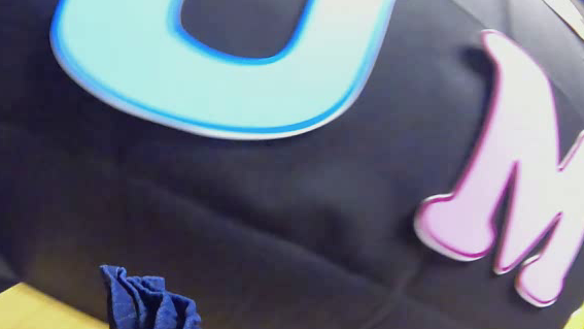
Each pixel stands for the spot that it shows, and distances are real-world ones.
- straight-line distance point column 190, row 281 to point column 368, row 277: 19.2 centimeters.
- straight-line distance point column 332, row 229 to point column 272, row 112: 13.1 centimeters.
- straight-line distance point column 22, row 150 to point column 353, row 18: 35.6 centimeters.
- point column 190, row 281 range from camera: 31.8 centimeters.
